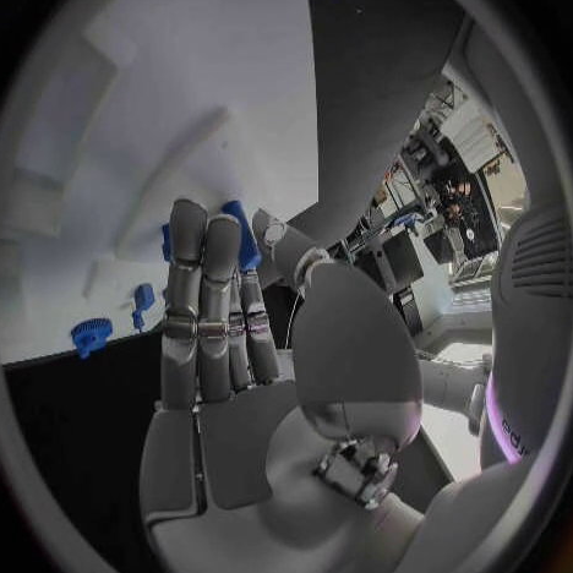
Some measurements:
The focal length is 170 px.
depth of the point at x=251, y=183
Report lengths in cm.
11.4 cm.
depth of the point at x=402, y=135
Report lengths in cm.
14.2 cm.
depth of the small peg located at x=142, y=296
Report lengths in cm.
12.5 cm.
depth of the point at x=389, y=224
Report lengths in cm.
96.6 cm.
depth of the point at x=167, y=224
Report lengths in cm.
9.3 cm.
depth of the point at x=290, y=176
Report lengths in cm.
13.3 cm.
